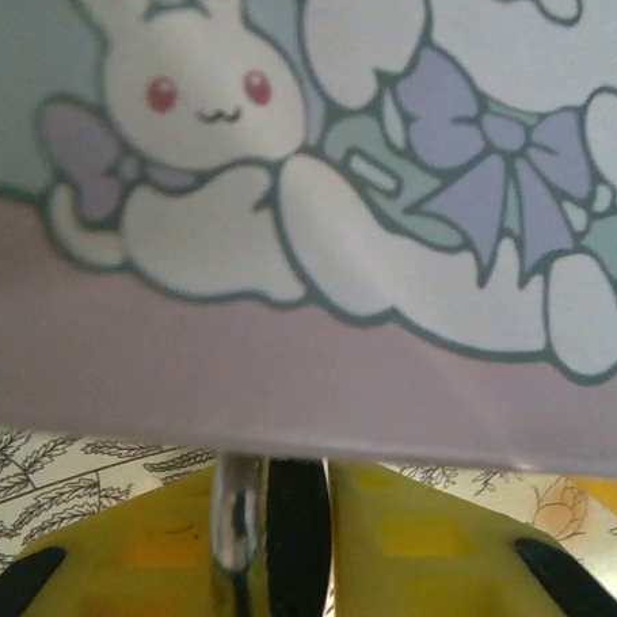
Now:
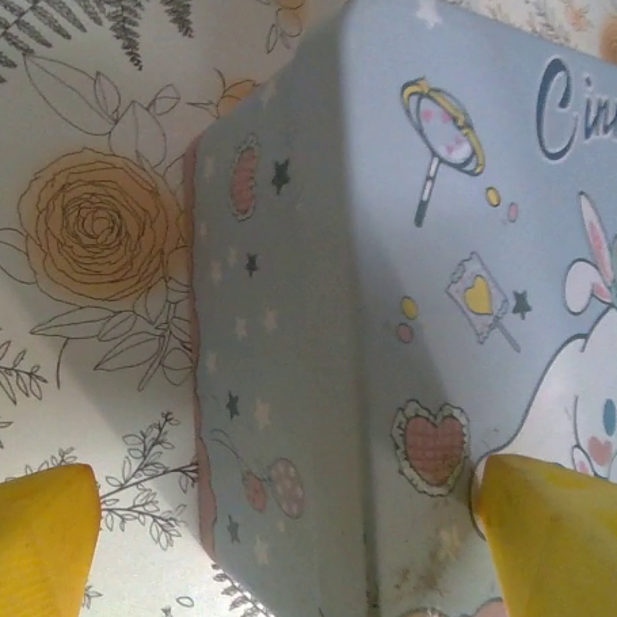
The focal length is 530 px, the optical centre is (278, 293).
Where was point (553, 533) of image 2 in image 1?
on the gripper
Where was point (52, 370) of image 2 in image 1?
out of view
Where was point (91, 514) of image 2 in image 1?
moved
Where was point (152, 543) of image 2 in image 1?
out of view
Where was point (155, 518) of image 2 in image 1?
out of view
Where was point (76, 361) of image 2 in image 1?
out of view
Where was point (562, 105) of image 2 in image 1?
out of view
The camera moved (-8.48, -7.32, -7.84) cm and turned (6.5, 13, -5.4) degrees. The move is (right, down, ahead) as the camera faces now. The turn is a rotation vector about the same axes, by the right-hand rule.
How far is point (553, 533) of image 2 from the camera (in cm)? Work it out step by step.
In image 1: it moves with the camera, so can't triangulate
Estimated depth ≈ 7.0 cm
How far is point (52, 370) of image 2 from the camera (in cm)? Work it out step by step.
In image 1: out of view, so can't triangulate
Estimated depth ≈ 12.7 cm
